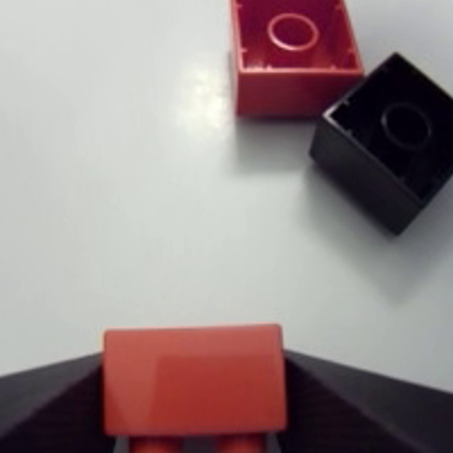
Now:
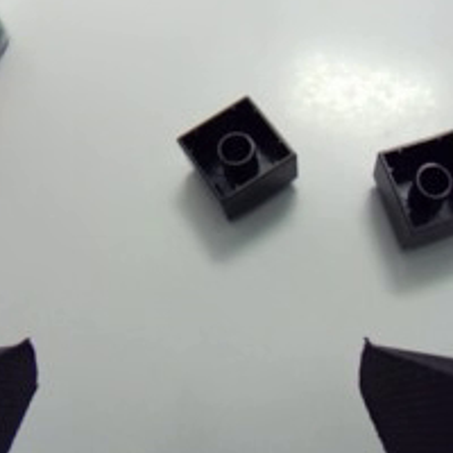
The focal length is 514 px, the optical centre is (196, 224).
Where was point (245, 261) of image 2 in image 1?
[421, 293]
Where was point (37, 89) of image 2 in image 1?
[13, 74]
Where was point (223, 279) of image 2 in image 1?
[398, 326]
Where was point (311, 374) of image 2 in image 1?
out of view
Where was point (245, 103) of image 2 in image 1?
[392, 65]
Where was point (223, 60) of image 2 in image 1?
hidden
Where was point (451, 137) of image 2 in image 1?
out of view
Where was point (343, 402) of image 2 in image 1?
out of view
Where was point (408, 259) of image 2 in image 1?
out of view
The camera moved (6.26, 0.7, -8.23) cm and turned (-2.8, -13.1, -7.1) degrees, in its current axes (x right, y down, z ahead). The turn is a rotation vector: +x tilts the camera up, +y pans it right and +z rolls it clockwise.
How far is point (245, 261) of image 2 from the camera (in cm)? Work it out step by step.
Match in image 1: (421, 293)
Lens distortion: too large to triangulate
Depth by eye: about 18.8 cm
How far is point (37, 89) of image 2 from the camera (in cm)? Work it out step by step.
Match in image 1: (13, 74)
Lens distortion: too large to triangulate
Depth by eye: about 23.9 cm
